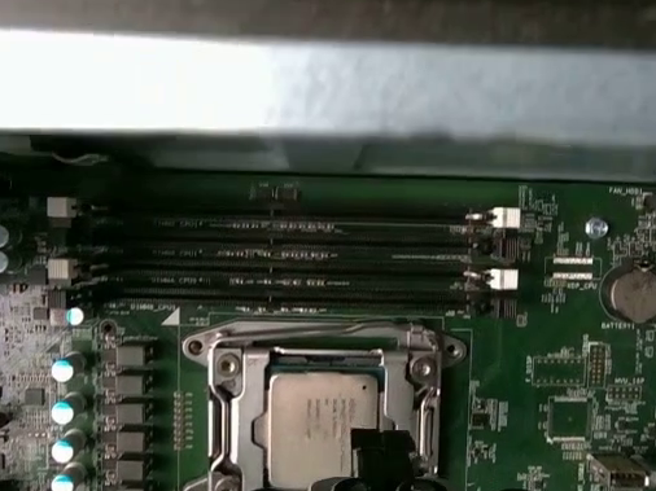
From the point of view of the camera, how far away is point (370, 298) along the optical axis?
0.185 m

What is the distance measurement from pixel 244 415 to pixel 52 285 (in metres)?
0.078

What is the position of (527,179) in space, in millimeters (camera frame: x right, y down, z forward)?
(71, -24, 181)

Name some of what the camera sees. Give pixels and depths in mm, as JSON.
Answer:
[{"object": "small caps", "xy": [62, 410], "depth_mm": 181}, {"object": "cpu cover", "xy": [316, 345], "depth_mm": 186}]

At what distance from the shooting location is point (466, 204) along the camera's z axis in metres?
0.183

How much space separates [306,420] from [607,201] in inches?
5.34

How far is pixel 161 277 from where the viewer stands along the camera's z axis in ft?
0.610

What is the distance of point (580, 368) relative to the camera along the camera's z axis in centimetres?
18.9

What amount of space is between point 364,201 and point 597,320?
9.8cm

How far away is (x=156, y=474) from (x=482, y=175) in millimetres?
161

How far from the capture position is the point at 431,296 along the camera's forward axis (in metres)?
0.185

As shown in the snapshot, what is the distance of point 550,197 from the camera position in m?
0.185

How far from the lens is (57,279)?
169mm

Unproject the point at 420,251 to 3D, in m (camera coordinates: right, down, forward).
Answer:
(0.033, 0.002, 0.184)

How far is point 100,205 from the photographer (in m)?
0.181
